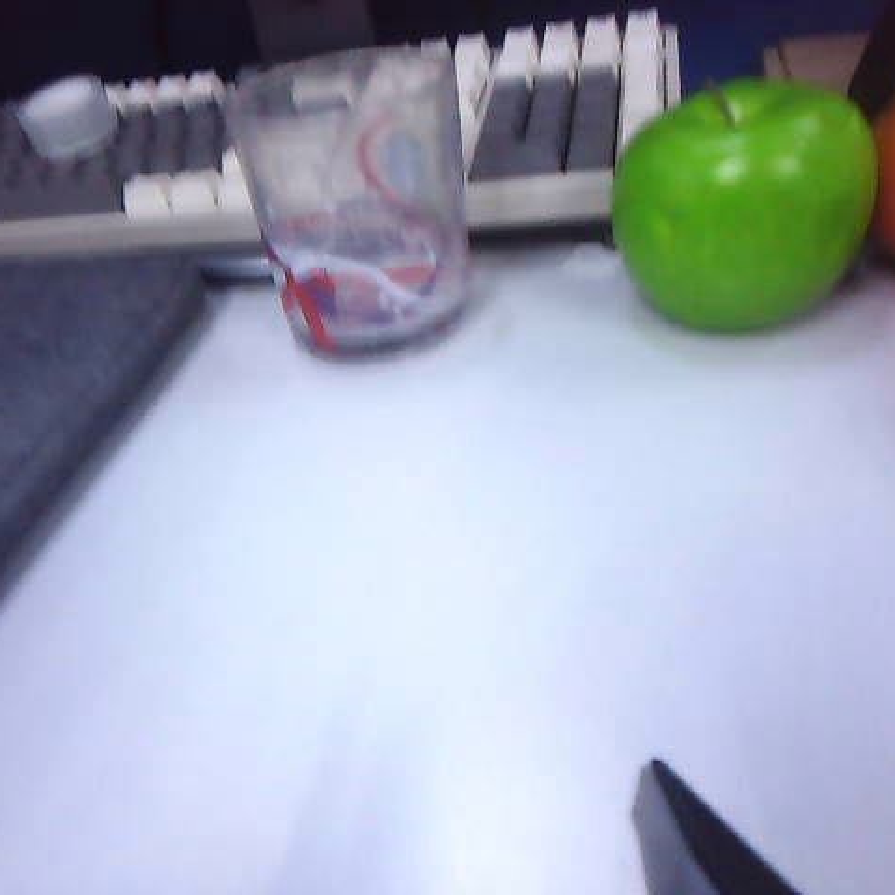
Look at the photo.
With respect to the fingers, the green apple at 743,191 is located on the right.
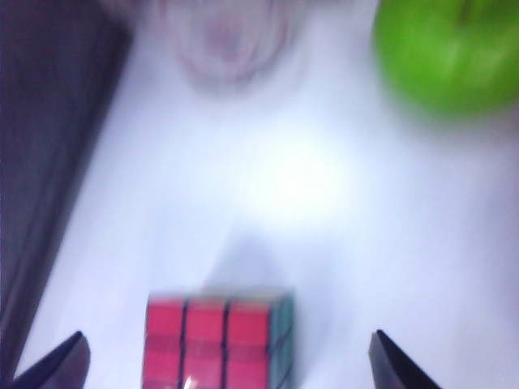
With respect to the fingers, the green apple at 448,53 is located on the right.
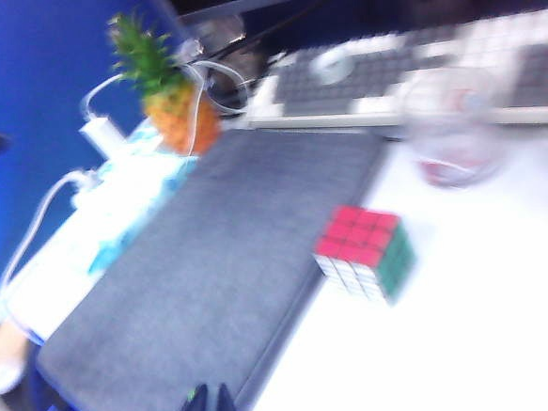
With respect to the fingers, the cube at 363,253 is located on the right.
